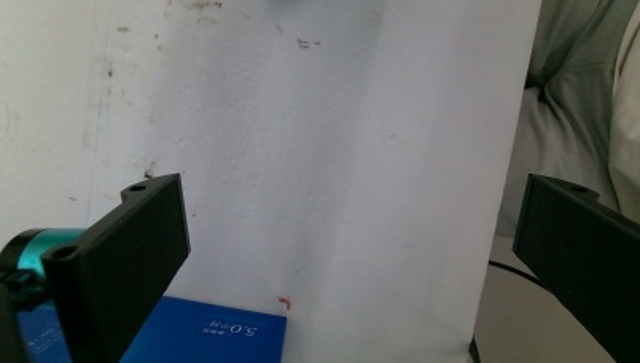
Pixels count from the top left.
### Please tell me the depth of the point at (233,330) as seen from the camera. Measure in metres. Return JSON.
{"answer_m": 0.230}

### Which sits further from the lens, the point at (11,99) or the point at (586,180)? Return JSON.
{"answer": "point at (586,180)"}

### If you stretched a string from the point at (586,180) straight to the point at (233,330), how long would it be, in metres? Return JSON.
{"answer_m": 0.376}

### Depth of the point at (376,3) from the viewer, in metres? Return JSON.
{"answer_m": 0.241}

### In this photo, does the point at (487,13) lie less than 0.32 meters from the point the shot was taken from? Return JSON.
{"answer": true}

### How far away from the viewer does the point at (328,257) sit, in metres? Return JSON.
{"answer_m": 0.255}

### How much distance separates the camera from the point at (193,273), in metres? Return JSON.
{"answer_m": 0.253}

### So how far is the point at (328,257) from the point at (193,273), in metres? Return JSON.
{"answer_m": 0.100}

